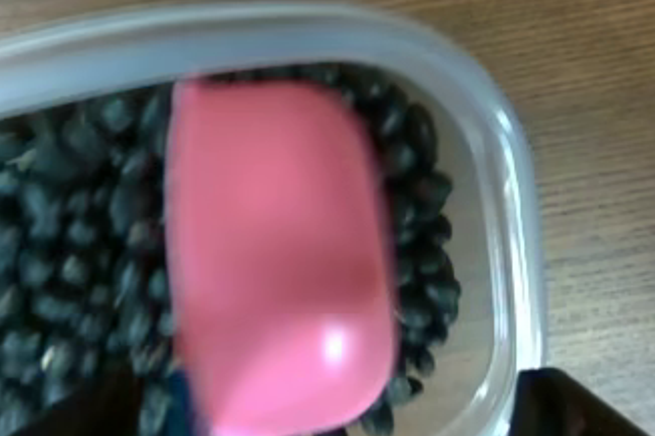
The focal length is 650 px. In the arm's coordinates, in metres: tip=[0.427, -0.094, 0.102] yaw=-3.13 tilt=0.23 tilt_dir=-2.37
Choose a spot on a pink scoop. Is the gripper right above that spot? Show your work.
Pink scoop: pixel (276, 211)
Spot straight below the gripper: (311, 315)
Error right in the image ≈ -0.006 m
Error up in the image ≈ 0.017 m
Image right, in the arm's axes = (cos(yaw), sin(yaw)) = (cos(-3.13), sin(-3.13)) = (-1.000, -0.012)
Image up, in the arm's axes = (-sin(yaw), cos(yaw)) = (0.012, -1.000)
Move = error right * image right + error up * image up = -0.006 * (-1.000, -0.012) + 0.017 * (0.012, -1.000) = (0.006, -0.017) m
Target = tip + move = (0.427, -0.094) + (0.006, -0.017) = (0.433, -0.111) m
Length of the move = sqrt(0.006^2 + (-0.017)^2) = 0.018 m
Lined up (within 0.02 m)? 0.018 < 0.02, so yes
